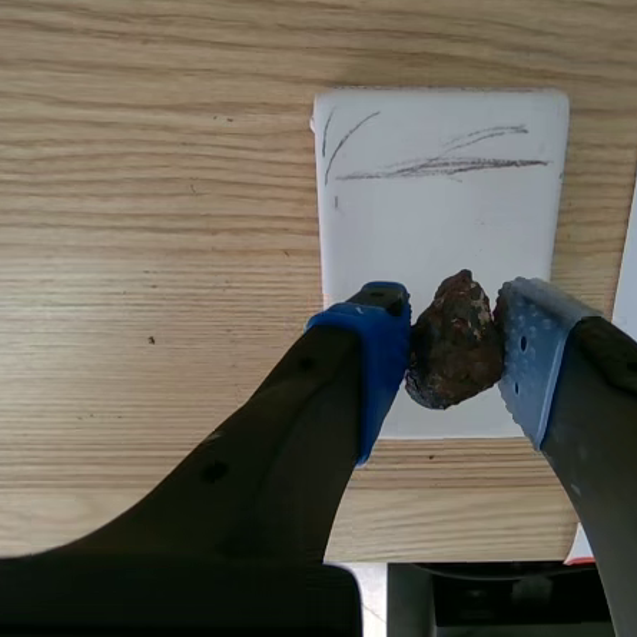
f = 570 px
Q: the dark brown mineral at (457,339) how wide
No need to be exact. Write numbers in words.
A: Twenty-two millimetres.
Q: What's the camera depth reading for the dark brown mineral at (457,339)? No need to be exact. Write numbers in words.
A: One hundred twenty-seven millimetres.
